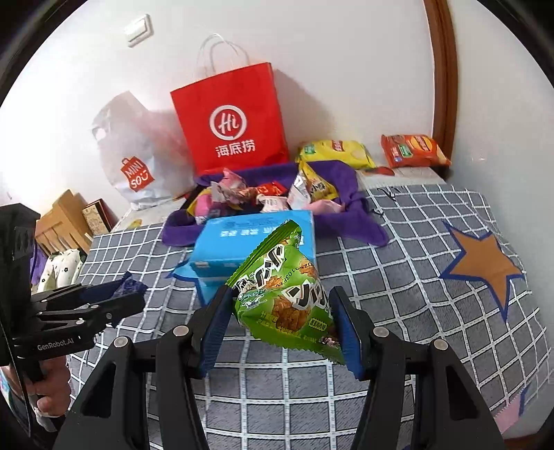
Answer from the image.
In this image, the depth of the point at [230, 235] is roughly 0.264 m.
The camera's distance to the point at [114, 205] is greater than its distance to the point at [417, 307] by 0.493 m.
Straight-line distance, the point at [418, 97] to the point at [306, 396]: 0.699 m.
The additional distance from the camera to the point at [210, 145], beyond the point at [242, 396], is 0.287 m.
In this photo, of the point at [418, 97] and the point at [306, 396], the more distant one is the point at [418, 97].
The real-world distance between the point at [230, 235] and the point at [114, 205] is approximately 0.782 m.
